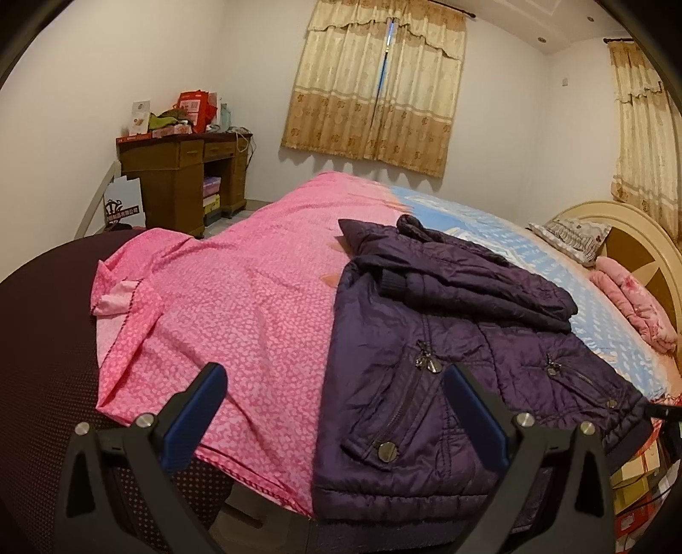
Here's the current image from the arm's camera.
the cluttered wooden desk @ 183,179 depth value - 135.5cm
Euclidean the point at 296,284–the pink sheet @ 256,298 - 5.9cm
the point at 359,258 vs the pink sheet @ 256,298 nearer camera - the pink sheet @ 256,298
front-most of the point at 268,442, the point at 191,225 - the point at 268,442
